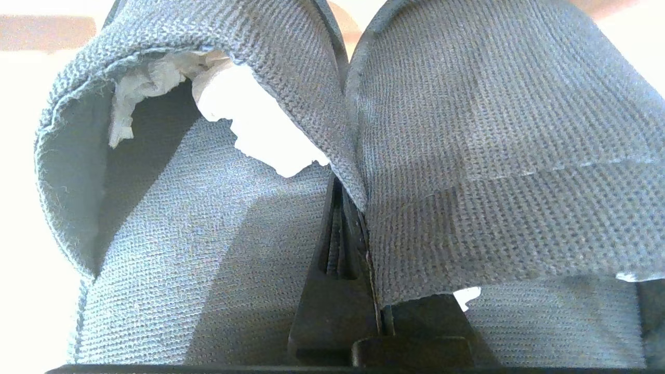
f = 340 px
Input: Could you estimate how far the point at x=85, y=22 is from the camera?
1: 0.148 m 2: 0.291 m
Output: 2: 0.291 m
